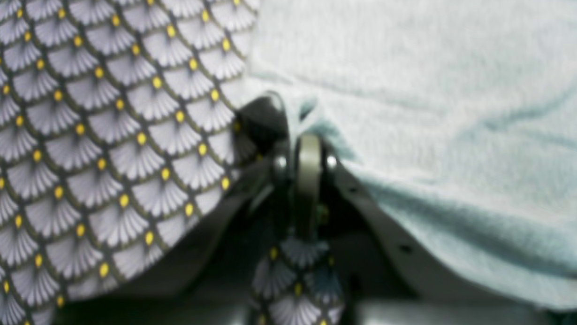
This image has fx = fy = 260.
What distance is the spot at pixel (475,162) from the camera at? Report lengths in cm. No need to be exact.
19
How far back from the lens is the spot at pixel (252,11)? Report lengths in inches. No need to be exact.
8
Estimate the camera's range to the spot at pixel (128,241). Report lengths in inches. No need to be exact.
6
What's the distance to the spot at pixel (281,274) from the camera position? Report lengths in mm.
162
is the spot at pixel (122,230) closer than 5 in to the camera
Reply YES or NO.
NO
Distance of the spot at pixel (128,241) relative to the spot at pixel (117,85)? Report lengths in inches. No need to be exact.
4
